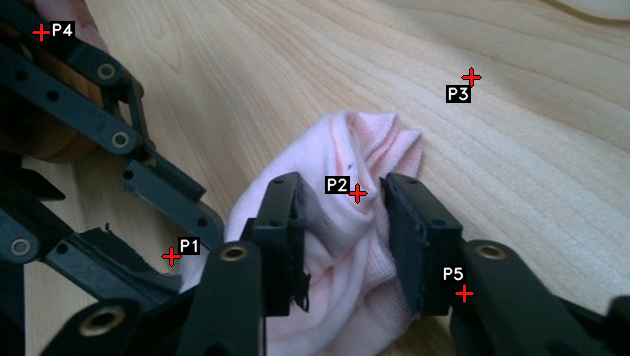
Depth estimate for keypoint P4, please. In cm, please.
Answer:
~9.9 centimeters
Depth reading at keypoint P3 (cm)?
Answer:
~12.5 centimeters
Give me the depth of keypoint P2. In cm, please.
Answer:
~8.3 centimeters
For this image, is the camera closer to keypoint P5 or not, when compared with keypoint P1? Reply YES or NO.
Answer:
YES
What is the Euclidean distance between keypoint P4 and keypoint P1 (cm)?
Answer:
~9.1 centimeters
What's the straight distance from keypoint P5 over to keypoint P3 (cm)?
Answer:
~9.5 centimeters
